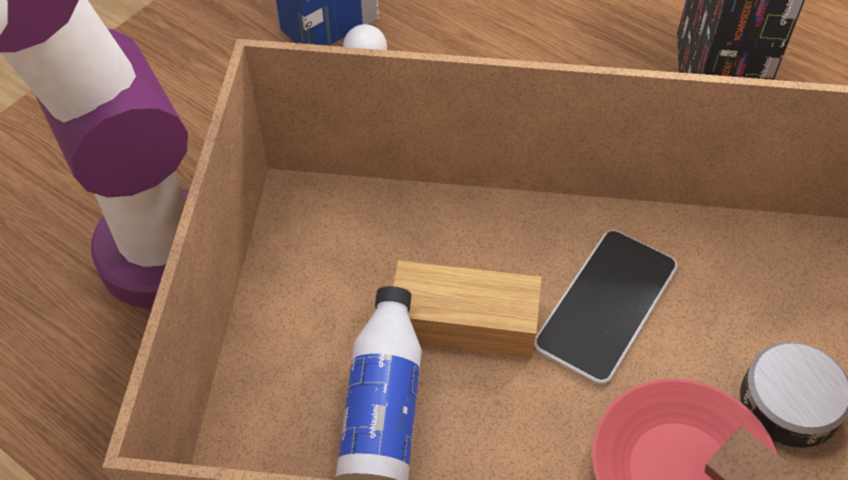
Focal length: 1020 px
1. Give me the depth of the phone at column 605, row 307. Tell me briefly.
About 36.0 inches.
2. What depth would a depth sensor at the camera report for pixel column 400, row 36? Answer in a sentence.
The depth is 44.7 inches.
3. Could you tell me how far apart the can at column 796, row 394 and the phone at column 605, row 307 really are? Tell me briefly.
Roughly 6.9 inches.
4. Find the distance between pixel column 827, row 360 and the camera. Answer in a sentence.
It's about 33.5 inches away.
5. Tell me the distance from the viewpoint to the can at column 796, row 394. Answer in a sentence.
It's about 32.8 inches away.
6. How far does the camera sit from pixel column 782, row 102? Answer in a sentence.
It's roughly 34.1 inches from the lens.
